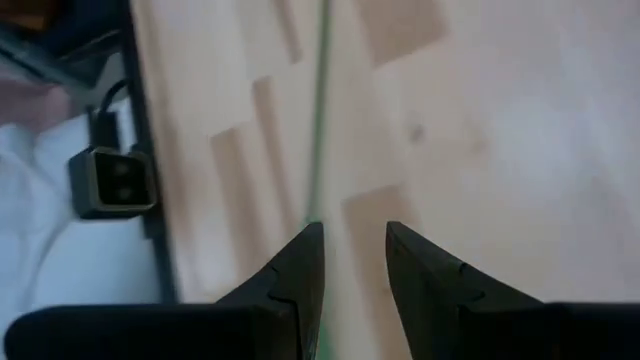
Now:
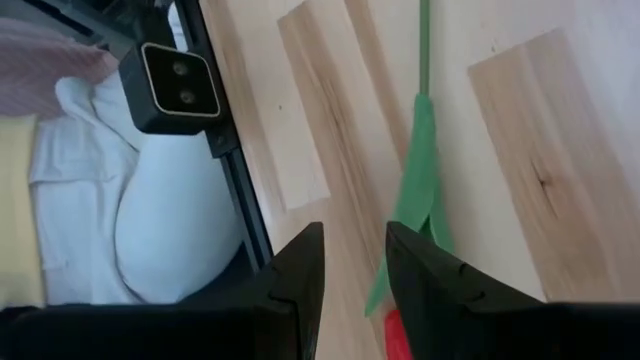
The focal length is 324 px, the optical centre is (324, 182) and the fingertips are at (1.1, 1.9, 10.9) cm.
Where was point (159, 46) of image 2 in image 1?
[106, 152]
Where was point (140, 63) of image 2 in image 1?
[89, 164]
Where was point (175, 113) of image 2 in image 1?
[112, 206]
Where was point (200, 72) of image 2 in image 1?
[138, 170]
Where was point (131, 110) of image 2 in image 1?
[74, 202]
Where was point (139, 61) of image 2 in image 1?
[88, 162]
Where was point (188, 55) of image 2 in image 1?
[129, 158]
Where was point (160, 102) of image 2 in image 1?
[101, 197]
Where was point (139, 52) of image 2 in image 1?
[89, 155]
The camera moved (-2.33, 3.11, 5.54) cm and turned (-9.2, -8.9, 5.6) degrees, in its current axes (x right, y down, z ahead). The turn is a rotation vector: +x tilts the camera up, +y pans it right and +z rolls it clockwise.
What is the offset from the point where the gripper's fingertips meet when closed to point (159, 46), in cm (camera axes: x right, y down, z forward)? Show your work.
Same point in image 1: (106, 152)
Lens distortion: small
Without the rotation = (106, 152) rotated by (9.2, 8.9, -5.6) degrees = (165, 121)
Shift in y = 121 - 46 = 75 px
Pixels from centre = 121 - 182 = -61 px
Depth = (focal length * move down - pixels from centre * move ahead) / shift = (324 * 3.11 - (-61) * 5.54) / 75 = (1007.64 - (-337.94)) / 75 = 1345.58 / 75 = 17.9 cm
Right of the camera = (x - centre x) * depth / focal length = (159 - 324) * 17.9 / 324 = -9.1 cm
Down from the camera = (y - centre y) * depth / focal length = (46 - 182) * 17.9 / 324 = -7.5 cm
From the fingertips = (right, down, depth) - fingertips = (-9.1, -7.5, 17.9) - (1.1, 1.9, 10.9) = (-10.2, -9.4, 7.0) cm
If I closed now, would that point be between the fingertips? no
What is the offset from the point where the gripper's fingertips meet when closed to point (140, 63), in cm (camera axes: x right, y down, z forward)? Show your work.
Same point in image 1: (89, 164)
Lens distortion: small
Without the rotation = (89, 164) rotated by (9.2, 8.9, -5.6) degrees = (153, 134)
Shift in y = 134 - 63 = 71 px
Pixels from centre = 134 - 182 = -48 px
Depth = (focal length * move down - pixels from centre * move ahead) / shift = (324 * 3.11 - (-48) * 5.54) / 71 = (1007.64 - (-265.92)) / 71 = 1273.56 / 71 = 17.9 cm
Right of the camera = (x - centre x) * depth / focal length = (140 - 324) * 17.9 / 324 = -10.2 cm
Down from the camera = (y - centre y) * depth / focal length = (63 - 182) * 17.9 / 324 = -6.6 cm
From the fingertips = (right, down, depth) - fingertips = (-10.2, -6.6, 17.9) - (1.1, 1.9, 10.9) = (-11.3, -8.5, 7.0) cm
If I closed now, would that point be between the fingertips? no
